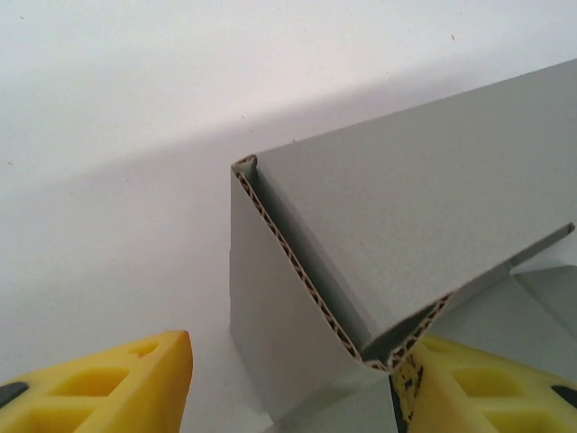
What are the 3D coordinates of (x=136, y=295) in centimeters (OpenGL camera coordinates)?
(-6.2, -3.3, -14.7)

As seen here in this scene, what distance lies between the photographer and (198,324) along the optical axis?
0.147 metres

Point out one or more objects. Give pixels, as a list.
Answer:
- box (379,225)

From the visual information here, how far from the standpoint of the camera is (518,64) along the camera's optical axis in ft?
0.931

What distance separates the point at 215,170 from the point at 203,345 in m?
0.085

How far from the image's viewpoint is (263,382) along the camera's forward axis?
12.6cm

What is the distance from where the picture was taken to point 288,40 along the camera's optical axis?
9.37 inches

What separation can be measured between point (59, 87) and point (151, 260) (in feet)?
0.360

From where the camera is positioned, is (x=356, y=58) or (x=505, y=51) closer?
(x=356, y=58)

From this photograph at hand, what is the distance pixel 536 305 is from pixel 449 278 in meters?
0.161

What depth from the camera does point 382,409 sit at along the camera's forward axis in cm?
14.3

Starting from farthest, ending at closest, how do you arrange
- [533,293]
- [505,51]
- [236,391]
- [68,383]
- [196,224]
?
[505,51]
[533,293]
[196,224]
[236,391]
[68,383]

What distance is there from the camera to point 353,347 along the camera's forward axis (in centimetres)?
6.2

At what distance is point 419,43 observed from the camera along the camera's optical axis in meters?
0.268

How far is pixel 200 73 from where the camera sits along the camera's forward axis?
208 millimetres

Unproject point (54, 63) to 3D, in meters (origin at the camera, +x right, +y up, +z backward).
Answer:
(-0.125, 0.083, -0.190)

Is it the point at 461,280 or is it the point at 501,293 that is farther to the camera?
the point at 501,293

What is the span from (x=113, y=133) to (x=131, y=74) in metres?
0.042
